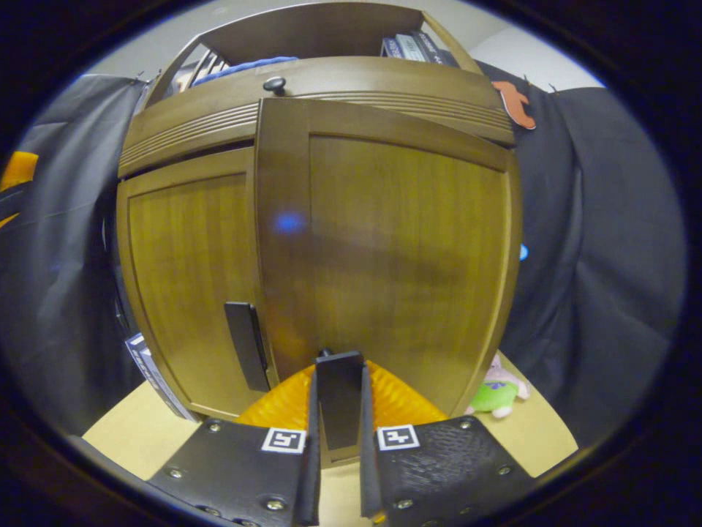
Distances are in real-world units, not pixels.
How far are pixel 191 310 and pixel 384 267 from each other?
238mm

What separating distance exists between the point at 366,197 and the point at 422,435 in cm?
17.0

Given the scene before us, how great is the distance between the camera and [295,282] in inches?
6.39

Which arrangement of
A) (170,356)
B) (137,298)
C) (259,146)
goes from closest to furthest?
(259,146) < (137,298) < (170,356)

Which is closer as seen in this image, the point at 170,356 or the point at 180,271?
the point at 180,271

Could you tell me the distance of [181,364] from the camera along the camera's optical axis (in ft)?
0.86

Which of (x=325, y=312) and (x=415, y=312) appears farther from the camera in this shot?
(x=415, y=312)

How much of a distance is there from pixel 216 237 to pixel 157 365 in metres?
0.30

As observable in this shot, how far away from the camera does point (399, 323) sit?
0.21m

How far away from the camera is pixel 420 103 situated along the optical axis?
17.9 centimetres

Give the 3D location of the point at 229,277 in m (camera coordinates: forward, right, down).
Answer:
(0.226, -0.130, 0.016)

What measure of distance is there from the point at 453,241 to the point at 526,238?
0.59m

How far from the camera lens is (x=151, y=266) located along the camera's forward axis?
220mm

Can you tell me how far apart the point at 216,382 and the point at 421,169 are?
16.04 inches

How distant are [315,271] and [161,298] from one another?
0.24 m

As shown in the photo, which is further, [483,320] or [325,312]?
[483,320]

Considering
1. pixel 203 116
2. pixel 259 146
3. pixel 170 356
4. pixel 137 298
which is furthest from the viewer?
pixel 170 356

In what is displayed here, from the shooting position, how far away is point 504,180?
20.2 centimetres

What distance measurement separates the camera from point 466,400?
0.946 ft

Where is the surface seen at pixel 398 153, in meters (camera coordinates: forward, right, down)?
(0.169, 0.040, -0.102)

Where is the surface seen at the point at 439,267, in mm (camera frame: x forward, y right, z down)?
(206, 82, 4)

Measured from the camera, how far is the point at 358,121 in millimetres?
150

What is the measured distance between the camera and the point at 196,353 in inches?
10.00
